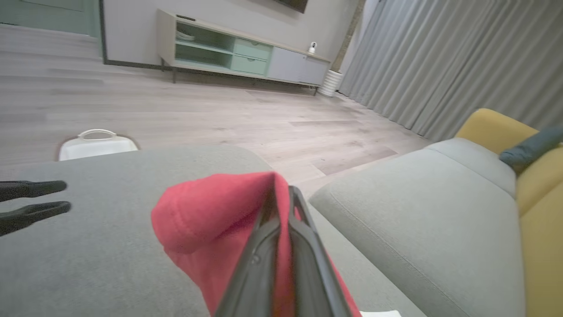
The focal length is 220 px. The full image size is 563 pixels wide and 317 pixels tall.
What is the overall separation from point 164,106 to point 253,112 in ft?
2.314

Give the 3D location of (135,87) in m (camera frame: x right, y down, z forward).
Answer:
(-1.107, -0.675, 1.611)

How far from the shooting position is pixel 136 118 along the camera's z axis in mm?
1273

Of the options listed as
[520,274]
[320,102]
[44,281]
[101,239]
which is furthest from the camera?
[320,102]

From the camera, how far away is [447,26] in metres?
2.783

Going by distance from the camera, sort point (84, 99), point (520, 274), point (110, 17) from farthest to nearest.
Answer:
1. point (110, 17)
2. point (84, 99)
3. point (520, 274)

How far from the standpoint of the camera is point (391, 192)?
0.663 metres

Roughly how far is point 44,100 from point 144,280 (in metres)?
1.560

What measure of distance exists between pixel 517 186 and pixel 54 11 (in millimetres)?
4255

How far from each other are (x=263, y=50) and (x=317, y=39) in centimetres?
124.3

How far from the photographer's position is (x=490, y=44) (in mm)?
2514

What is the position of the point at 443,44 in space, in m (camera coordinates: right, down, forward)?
(2.200, -1.801, 2.849)

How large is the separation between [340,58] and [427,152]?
2.672 meters

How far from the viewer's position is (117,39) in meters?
1.776

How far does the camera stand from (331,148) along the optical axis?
1787 mm

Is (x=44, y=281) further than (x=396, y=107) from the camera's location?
No

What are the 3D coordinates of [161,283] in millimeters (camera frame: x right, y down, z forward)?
(-147, 131, 261)

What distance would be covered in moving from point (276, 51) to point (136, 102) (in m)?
1.535

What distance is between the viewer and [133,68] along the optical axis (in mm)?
1904

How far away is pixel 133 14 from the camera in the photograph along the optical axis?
1.734 metres

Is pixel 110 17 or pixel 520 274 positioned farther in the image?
pixel 110 17

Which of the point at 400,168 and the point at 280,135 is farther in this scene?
the point at 280,135

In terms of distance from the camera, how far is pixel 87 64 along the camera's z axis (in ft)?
5.523
